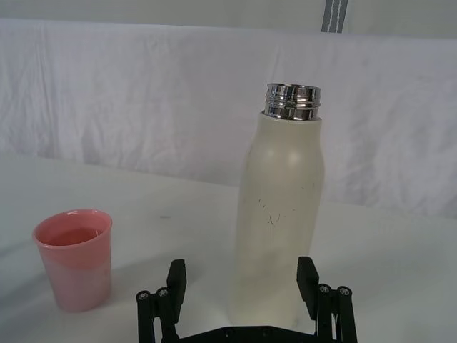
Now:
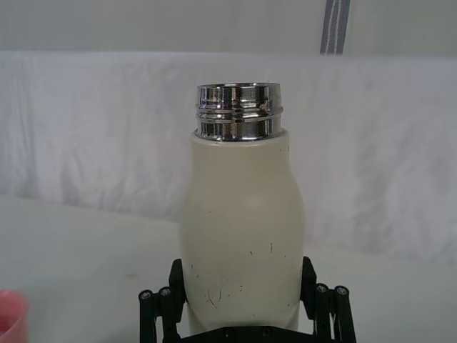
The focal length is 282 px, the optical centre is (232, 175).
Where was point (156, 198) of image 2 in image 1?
[172, 159]
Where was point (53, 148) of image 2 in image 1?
[75, 113]
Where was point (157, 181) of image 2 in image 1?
[173, 144]
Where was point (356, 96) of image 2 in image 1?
[354, 70]
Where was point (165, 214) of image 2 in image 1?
[180, 174]
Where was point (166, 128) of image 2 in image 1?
[183, 96]
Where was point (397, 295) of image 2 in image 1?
[379, 233]
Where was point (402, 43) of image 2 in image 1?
[396, 22]
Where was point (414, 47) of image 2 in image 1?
[406, 26]
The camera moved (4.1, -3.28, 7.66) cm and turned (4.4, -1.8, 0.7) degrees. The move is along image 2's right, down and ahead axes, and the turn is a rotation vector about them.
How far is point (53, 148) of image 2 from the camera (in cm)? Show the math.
In image 1: (75, 113)
Lens distortion: small
With the camera's turn undone = (75, 113) rotated by (-4.4, 1.8, -0.7) degrees = (88, 138)
Disparity in x = 88 - 53 = 35 px
Pixels from centre = 88 - 232 = -144 px
Depth = (focal length · move right - pixels from centre · move ahead) / disparity = (282 · 4.1 - (-144) · 7.66) / 35 = (1156.2 - (-1103.04)) / 35 = 2259.24 / 35 = 64.5 cm
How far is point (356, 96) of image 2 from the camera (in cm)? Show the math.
In image 1: (354, 70)
Lens distortion: small
With the camera's turn undone = (354, 70) rotated by (-4.4, 1.8, -0.7) degrees = (360, 91)
Disparity in y = 91 - 96 = -5 px, too small to triangulate
Estimated depth ≈ 45.2 cm
